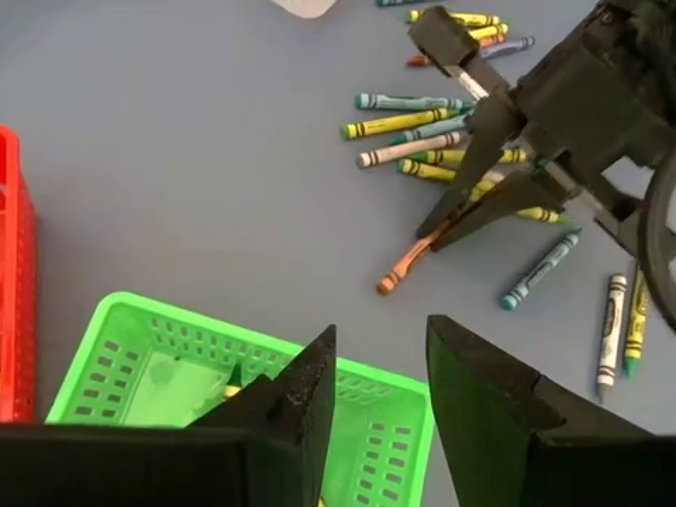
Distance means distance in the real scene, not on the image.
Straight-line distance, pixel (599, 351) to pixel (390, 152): 7.5 in.
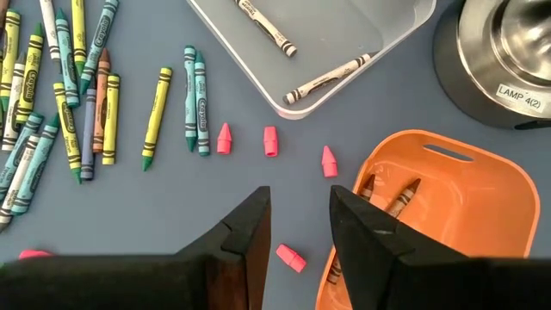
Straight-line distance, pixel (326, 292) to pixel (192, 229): 4.7 in.
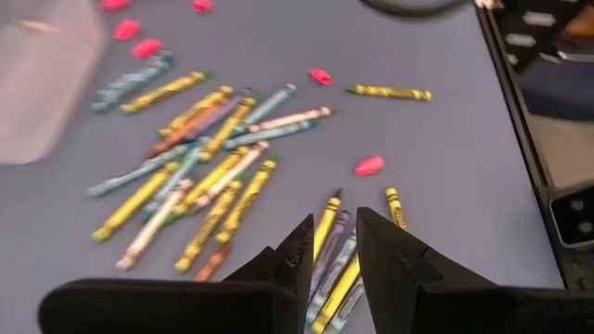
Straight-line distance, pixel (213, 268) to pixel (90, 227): 4.1 in.
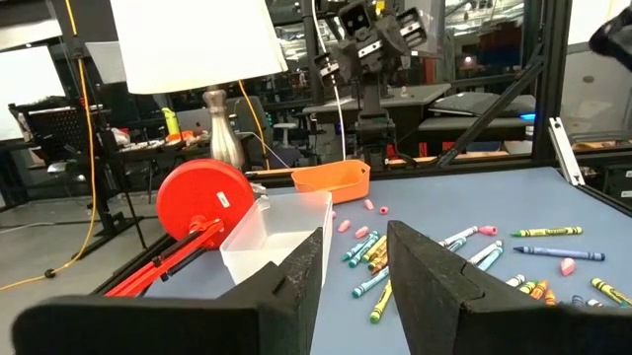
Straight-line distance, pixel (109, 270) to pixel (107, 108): 44.7 in.
